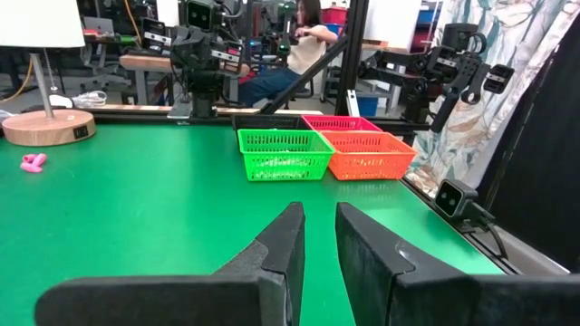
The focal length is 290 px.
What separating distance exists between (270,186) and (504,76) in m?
0.630

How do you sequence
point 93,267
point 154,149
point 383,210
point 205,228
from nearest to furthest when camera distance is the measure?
point 93,267 → point 205,228 → point 383,210 → point 154,149

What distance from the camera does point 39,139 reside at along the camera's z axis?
1.718ft

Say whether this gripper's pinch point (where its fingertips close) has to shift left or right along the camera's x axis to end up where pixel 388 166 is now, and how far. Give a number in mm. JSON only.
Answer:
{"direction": "right", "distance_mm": 164}

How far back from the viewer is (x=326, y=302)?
0.277 metres

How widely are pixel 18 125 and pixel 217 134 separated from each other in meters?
0.357

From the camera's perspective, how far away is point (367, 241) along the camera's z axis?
0.240ft

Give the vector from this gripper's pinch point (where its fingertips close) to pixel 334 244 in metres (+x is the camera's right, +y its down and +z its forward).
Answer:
(0.041, 0.077, 0.247)

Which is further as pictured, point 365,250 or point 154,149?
point 154,149

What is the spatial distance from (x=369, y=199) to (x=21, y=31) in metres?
0.621

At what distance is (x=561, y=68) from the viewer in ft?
5.302

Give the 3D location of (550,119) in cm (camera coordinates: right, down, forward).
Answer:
(150.0, -26.7, 168.6)

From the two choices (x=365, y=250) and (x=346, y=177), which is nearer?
(x=365, y=250)

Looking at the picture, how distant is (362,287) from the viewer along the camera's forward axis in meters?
0.075

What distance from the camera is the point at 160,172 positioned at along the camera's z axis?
1.552ft

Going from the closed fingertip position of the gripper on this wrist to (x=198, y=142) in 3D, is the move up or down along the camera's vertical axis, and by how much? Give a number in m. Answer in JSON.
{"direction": "up", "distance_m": 0.068}

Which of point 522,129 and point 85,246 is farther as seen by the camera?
point 522,129

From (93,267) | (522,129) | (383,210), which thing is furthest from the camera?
(522,129)

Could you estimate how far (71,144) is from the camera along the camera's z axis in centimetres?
54.8

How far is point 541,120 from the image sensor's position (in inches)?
68.17

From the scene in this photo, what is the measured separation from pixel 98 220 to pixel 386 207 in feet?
1.286

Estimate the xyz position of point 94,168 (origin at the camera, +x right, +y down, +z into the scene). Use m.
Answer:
(-0.314, 0.005, 0.462)

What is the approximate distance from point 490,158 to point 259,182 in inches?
84.64

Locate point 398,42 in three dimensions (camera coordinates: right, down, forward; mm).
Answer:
(1385, -1622, 3819)

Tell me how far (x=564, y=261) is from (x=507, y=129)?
84.5 centimetres

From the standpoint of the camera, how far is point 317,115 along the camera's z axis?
67.6cm

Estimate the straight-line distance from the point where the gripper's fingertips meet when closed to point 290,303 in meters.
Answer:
0.050
